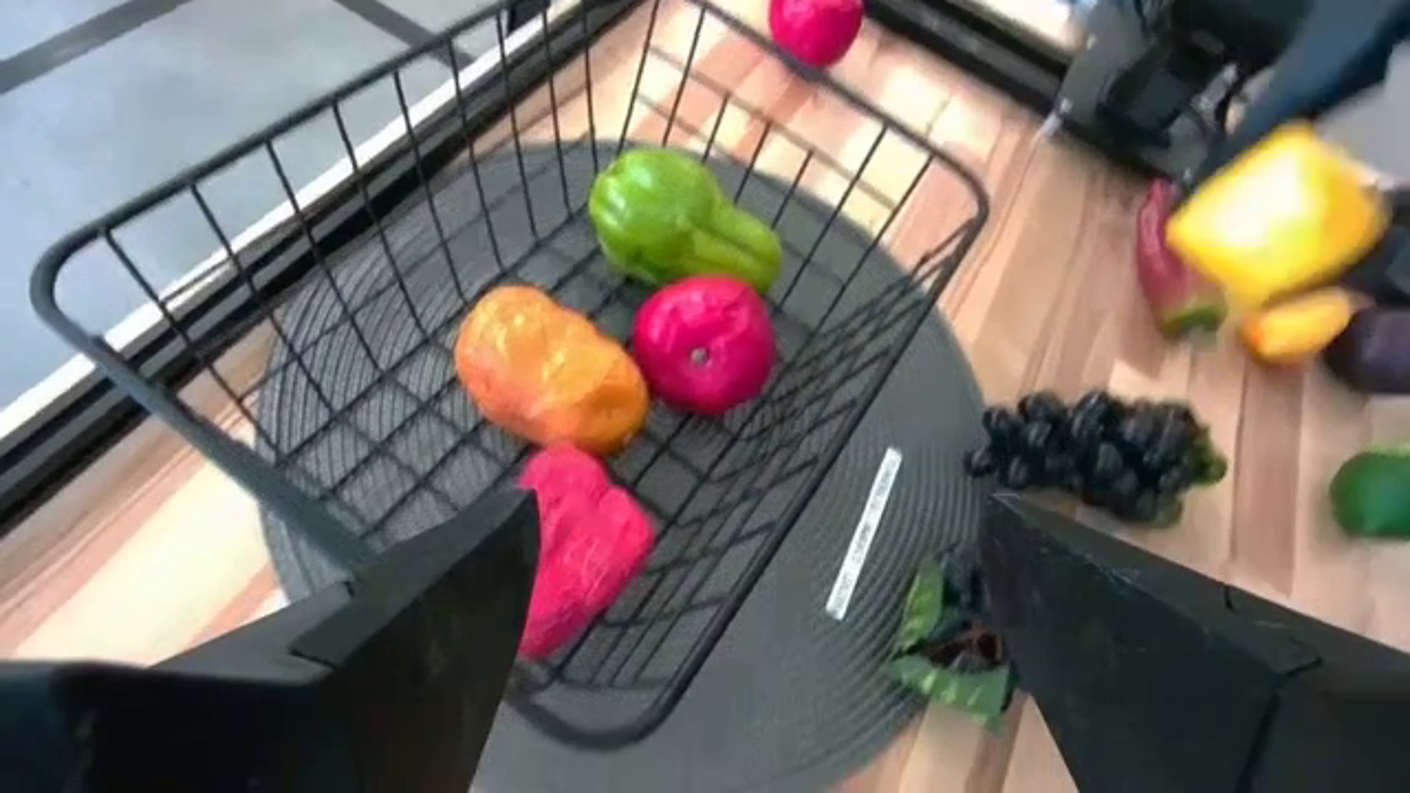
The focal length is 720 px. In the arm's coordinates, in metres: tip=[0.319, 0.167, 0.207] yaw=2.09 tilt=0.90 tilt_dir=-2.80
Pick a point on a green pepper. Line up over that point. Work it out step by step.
Green pepper: at (673, 212)
Spot straight below the gripper: (625, 712)
Gap right in the image ≈ 0.004 m
Gap up in the image ≈ 0.218 m
Image right, in the arm's axes = (cos(yaw), sin(yaw)) = (cos(2.09), sin(2.09)) = (-0.496, 0.868)
Image up, in the arm's axes = (-sin(yaw), cos(yaw)) = (-0.868, -0.496)
Move = gap right · image right + gap up · image up = 0.004 · (-0.496, 0.868) + 0.218 · (-0.868, -0.496) = (-0.191, -0.105) m
New position = tip + move = (0.319, 0.167) + (-0.191, -0.105) = (0.128, 0.062) m
Length of the move = √((-0.191)² + (-0.105)²) = 0.218 m
Lined up already (within 0.02 m)? 0.218 ≥ 0.02, so no
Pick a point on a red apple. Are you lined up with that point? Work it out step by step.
Red apple: at (706, 340)
Spot straight below the gripper: (625, 712)
Gap right in the image ≈ 0.021 m
Gap up in the image ≈ 0.150 m
Image right, in the arm's axes = (cos(yaw), sin(yaw)) = (cos(2.09), sin(2.09)) = (-0.496, 0.868)
Image up, in the arm's axes = (-sin(yaw), cos(yaw)) = (-0.868, -0.496)
Move = gap right · image right + gap up · image up = 0.021 · (-0.496, 0.868) + 0.150 · (-0.868, -0.496) = (-0.141, -0.056) m
New position = tip + move = (0.319, 0.167) + (-0.141, -0.056) = (0.178, 0.111) m
Length of the move = √((-0.141)² + (-0.056)²) = 0.152 m
Lined up (within 0.02 m)? 0.152 ≥ 0.02, so no
